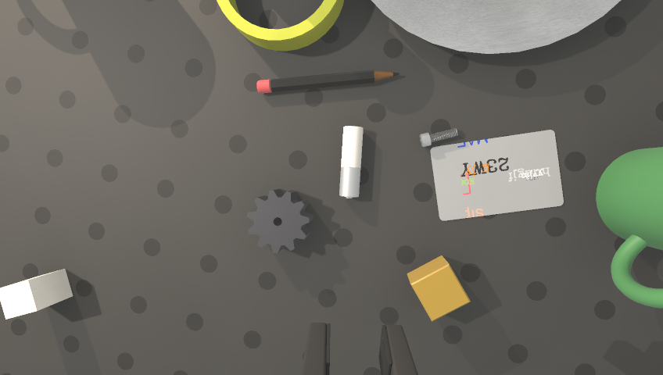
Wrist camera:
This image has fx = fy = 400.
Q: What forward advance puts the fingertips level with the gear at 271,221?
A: 0.146 m.
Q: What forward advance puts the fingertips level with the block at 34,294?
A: 0.133 m.
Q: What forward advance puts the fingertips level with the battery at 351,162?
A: 0.162 m.
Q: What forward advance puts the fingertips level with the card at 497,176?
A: 0.162 m.
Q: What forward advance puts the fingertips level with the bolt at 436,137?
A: 0.170 m.
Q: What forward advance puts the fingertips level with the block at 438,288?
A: 0.114 m.
